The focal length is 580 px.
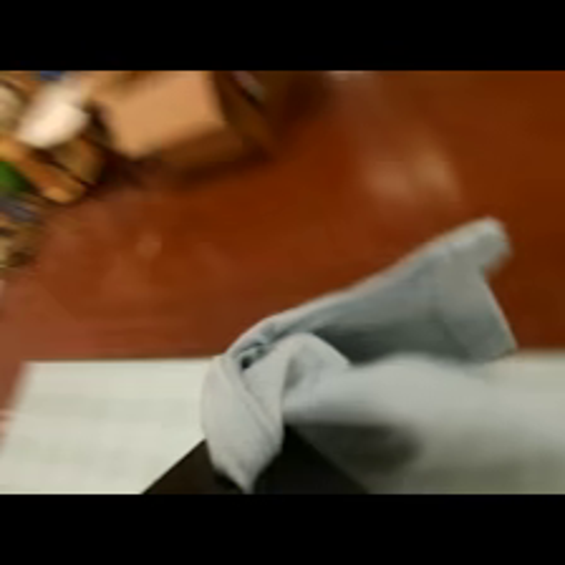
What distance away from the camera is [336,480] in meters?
0.138

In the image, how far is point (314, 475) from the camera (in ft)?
0.462

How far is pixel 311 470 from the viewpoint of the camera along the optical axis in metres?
0.145
